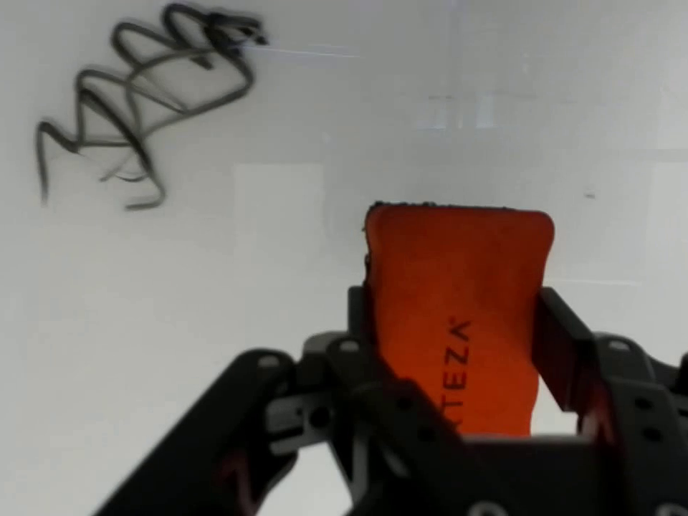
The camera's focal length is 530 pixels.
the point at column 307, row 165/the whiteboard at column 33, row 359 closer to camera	The point at column 307, row 165
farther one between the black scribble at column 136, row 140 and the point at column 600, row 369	The black scribble at column 136, row 140
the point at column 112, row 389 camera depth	294 mm
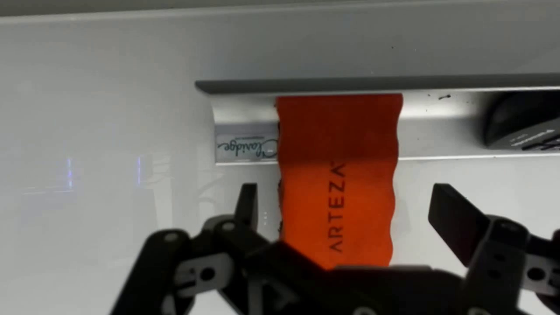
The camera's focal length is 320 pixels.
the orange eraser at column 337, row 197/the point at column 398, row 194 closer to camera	The orange eraser at column 337, row 197
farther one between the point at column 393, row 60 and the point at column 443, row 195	The point at column 393, row 60
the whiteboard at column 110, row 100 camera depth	194 mm
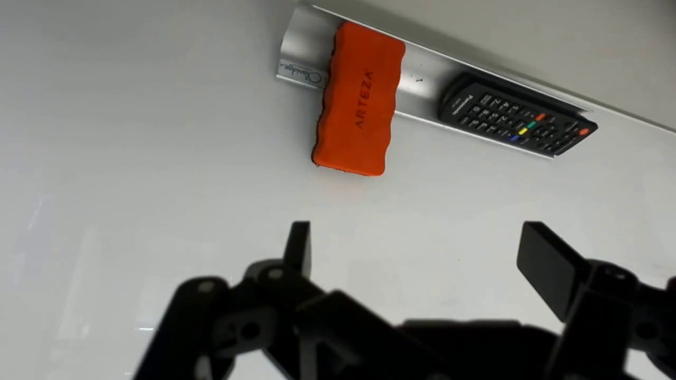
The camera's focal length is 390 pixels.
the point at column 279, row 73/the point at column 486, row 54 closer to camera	The point at column 279, row 73
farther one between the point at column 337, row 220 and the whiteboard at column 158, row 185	The point at column 337, row 220
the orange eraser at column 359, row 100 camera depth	292 mm
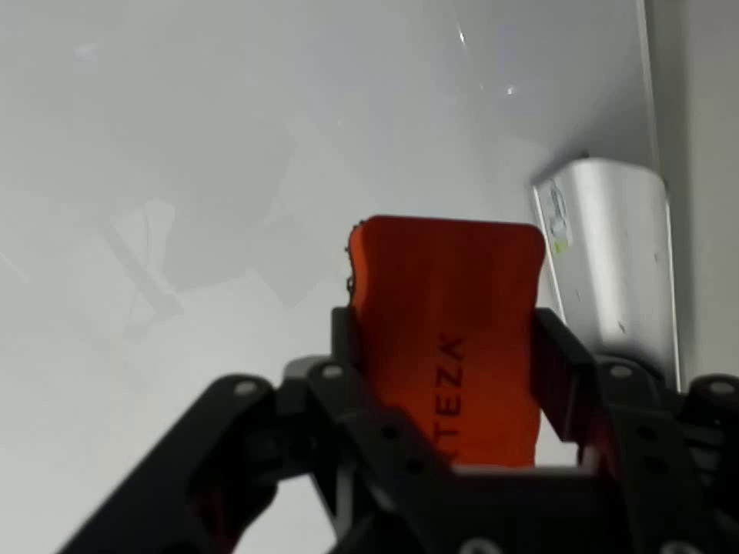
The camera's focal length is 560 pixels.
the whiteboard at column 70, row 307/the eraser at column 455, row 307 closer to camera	The eraser
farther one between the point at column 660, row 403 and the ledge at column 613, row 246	The ledge at column 613, row 246
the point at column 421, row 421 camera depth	161 mm
